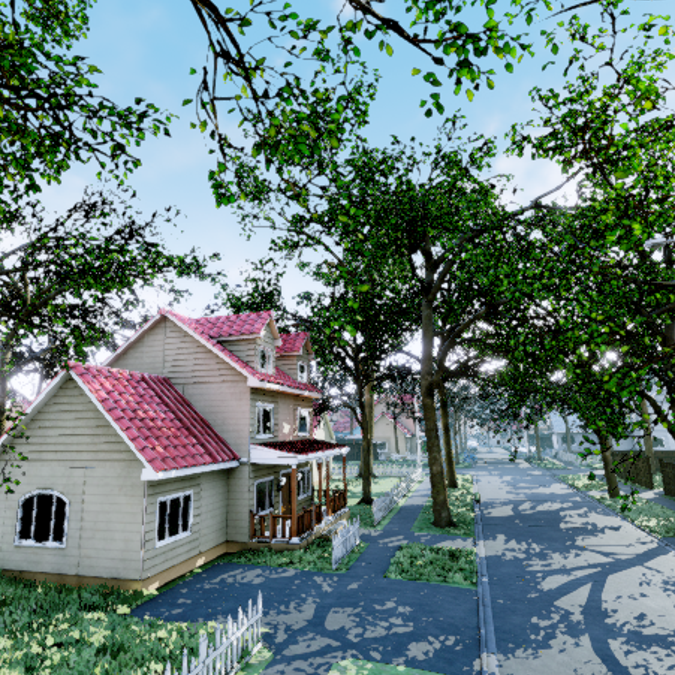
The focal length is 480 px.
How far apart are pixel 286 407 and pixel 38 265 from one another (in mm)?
13606

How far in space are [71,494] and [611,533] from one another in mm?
21425

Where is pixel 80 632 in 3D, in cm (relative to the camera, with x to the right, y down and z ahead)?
(-563, 641, 1042)

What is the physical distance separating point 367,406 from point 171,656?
122ft

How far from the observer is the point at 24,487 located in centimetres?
1496

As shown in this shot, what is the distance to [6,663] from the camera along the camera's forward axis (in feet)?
29.6

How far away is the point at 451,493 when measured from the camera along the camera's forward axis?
34372mm

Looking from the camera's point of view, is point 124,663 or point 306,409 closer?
point 124,663

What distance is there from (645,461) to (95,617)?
117ft

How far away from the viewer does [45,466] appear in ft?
48.9

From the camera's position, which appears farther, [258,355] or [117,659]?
[258,355]

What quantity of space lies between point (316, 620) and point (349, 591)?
2.22m

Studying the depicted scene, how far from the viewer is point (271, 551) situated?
58.0ft

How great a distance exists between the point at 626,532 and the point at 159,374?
841 inches

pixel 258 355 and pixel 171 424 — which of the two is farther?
pixel 258 355

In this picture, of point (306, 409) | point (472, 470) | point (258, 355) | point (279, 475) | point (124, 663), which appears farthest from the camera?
point (472, 470)

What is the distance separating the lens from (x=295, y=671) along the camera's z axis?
9.37m

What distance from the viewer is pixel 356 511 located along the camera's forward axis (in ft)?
87.4

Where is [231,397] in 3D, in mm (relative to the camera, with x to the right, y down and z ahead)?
(-4320, 2393, 19127)

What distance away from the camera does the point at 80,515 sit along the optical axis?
14272 millimetres

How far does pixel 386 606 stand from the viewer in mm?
12729

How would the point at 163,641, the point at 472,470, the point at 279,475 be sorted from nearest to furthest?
the point at 163,641 < the point at 279,475 < the point at 472,470

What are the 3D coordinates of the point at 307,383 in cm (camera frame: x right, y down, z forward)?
(-171, 250, 2601)
